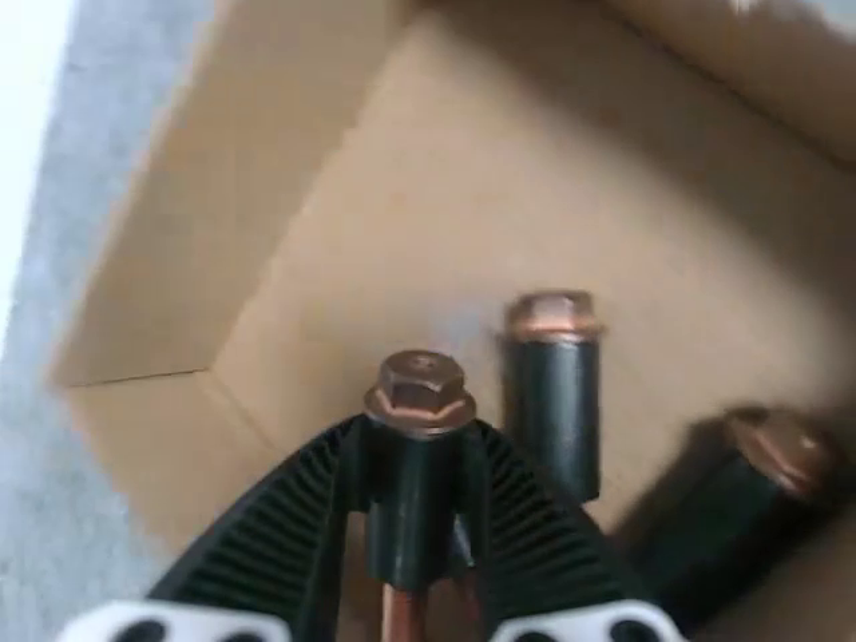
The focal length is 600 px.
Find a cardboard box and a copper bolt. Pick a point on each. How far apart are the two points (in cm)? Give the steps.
Cardboard box: pixel (369, 170), depth ≈ 17.0 cm
Copper bolt: pixel (549, 314), depth ≈ 12.7 cm
Gap across the image ≈ 6.0 cm
Depth gap = 17.0 - 12.7 = 4.3 cm
Distance = sqrt(gap across the image^2 + depth gap^2) = sqrt(6.0^2 + 4.3^2) = 7.4 cm
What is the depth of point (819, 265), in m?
0.12
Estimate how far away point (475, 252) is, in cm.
15.4
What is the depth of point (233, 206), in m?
0.17
